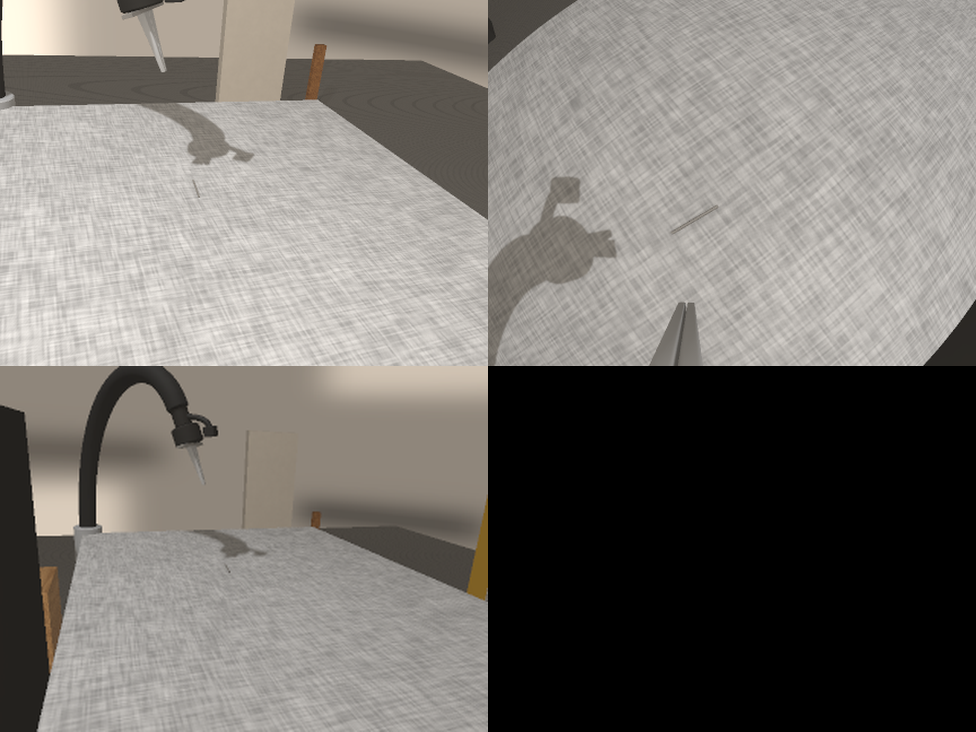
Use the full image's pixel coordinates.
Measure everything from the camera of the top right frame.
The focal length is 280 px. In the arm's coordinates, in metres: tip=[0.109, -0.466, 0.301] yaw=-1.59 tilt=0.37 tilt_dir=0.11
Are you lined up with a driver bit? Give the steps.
Driver bit: pixel (694, 220)
Going straight down, the gripper lands at: (712, 272)
Offset right in the picture ~ -0.019 m
Offset up in the picture ~ 0.061 m
Picture right, in the arm's axes = (cos(yaw), sin(yaw)) = (cos(-1.59), sin(-1.59)) = (-0.019, -1.000)
Picture up, in the arm's axes = (-sin(yaw), cos(yaw)) = (1.000, -0.019)
Move = offset right * picture right + offset up * picture up = -0.019 * (-0.019, -1.000) + 0.061 * (1.000, -0.019) = (0.061, 0.018) m
New position = tip + move = (0.109, -0.466) + (0.061, 0.018) = (0.170, -0.448) m
Distance to move = sqrt(0.061**2 + 0.018**2) = 0.064 m
Lined up (within 0.02 m)? 0.064 >= 0.02, so no
